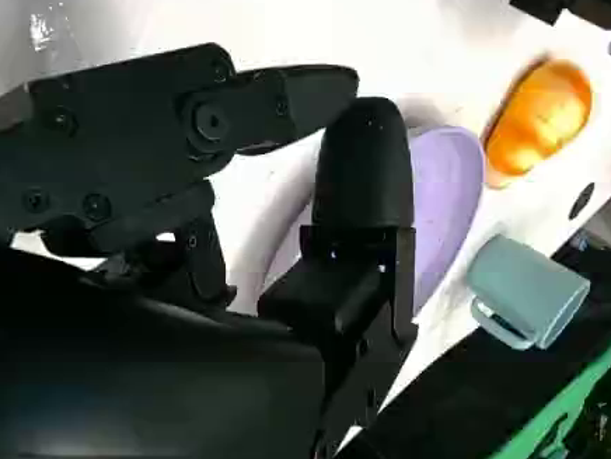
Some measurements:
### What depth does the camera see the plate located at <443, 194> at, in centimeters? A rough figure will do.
38 centimeters.

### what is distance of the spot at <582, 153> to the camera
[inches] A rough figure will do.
23 inches.

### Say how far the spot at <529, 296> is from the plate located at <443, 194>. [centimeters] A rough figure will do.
18 centimeters.

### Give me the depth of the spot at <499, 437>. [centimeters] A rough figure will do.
87 centimeters.

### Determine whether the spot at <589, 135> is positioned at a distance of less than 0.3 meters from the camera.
No.

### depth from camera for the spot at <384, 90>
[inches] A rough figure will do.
11 inches.

